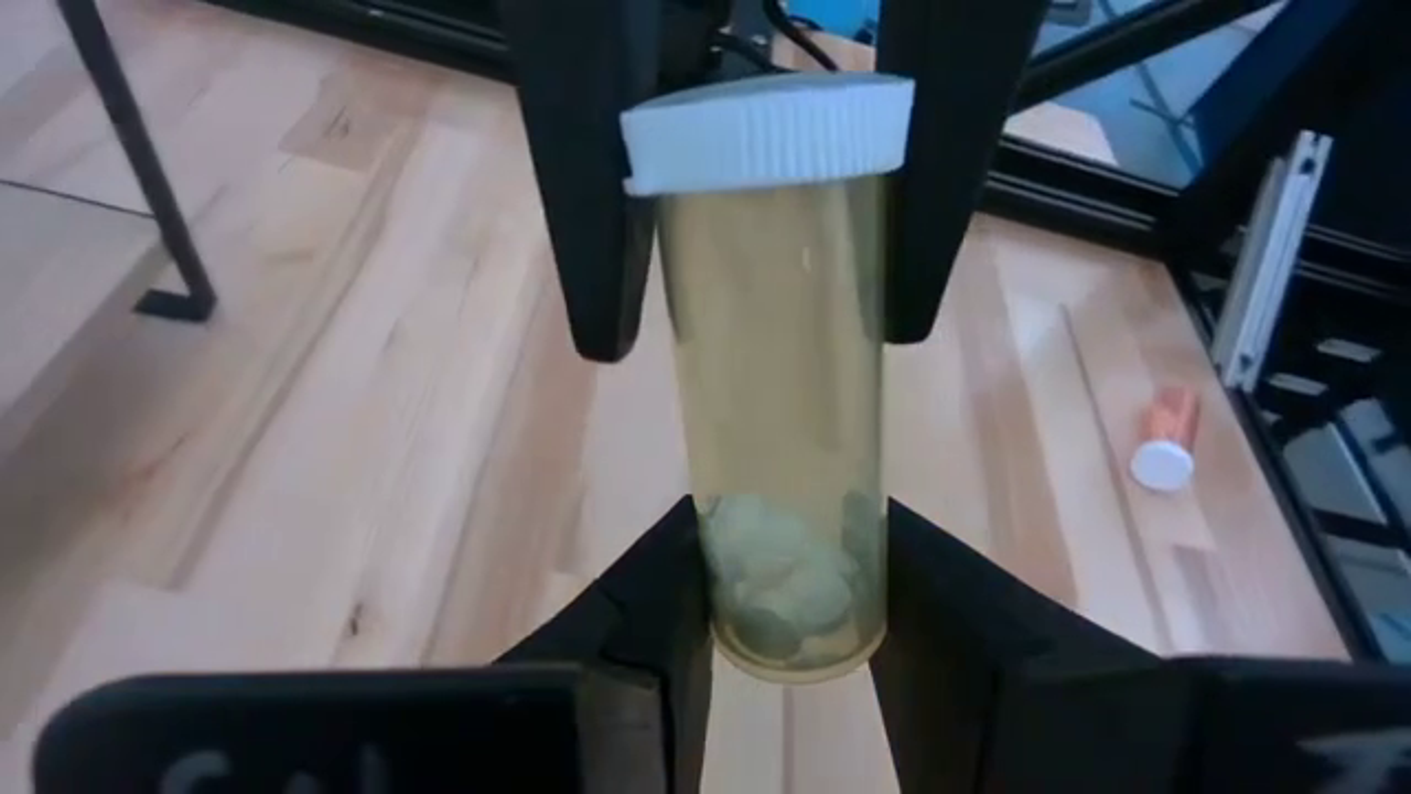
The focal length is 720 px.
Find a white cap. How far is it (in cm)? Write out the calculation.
Location: (772, 131)
Endpoints: (627, 144), (910, 118)
Apparent size = sqrt((910 - 627)^2 + (144 - 118)^2) = 284 px
True size ≈ 2.5 cm
Distance from the camera = focal length * true size / apparent size = 720 * 2.5 / 284 = 6.3 cm
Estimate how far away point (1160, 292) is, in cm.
47.1
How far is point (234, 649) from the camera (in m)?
0.217
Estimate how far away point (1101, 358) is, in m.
0.412
